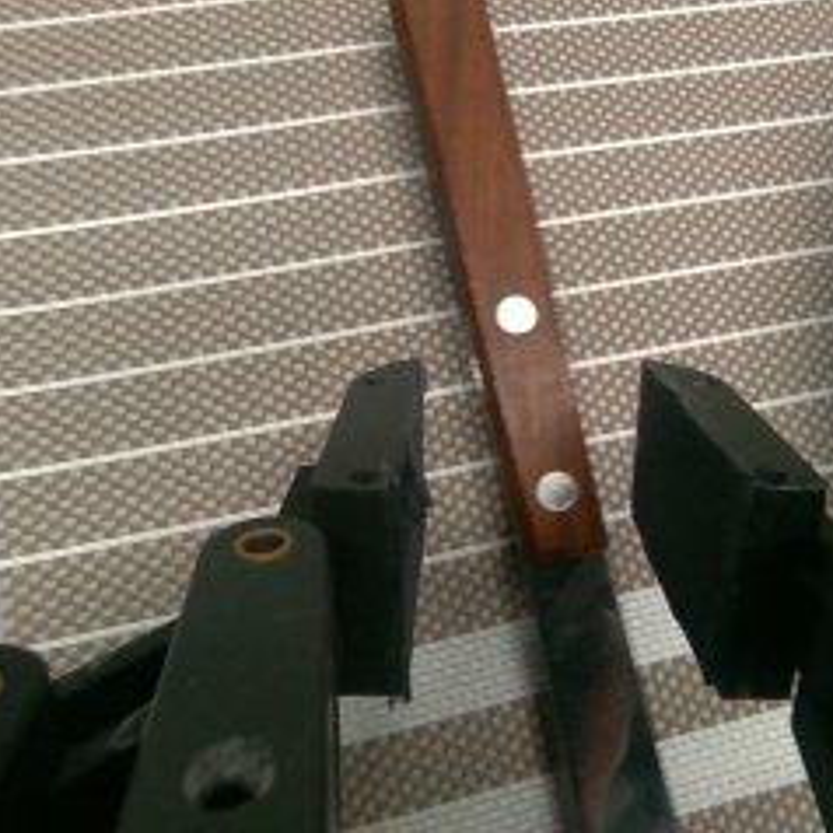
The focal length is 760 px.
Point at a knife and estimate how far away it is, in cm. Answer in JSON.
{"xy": [610, 736], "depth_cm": 9.6}
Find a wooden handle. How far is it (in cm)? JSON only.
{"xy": [474, 155], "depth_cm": 10.8}
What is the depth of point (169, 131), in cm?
12.7
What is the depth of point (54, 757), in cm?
5.9
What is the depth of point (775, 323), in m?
0.131
